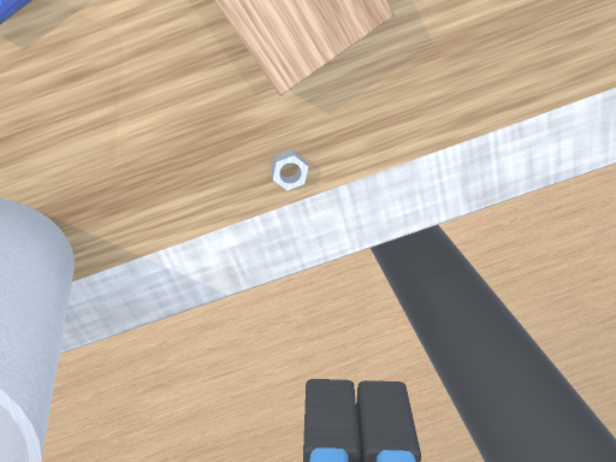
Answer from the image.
* **the nut located at (292, 179) depth (from camera) (centimeters):** 20
* **pixel (611, 230) depth (centimeters):** 113
* **nearer item, pixel (590, 373) vs pixel (519, 49):** pixel (519, 49)
* **real distance the nut located at (292, 179) to pixel (454, 155) (centimeters):** 7
* **distance camera to pixel (147, 99) (centimeters):** 18
* **depth to pixel (454, 155) (centimeters):** 21
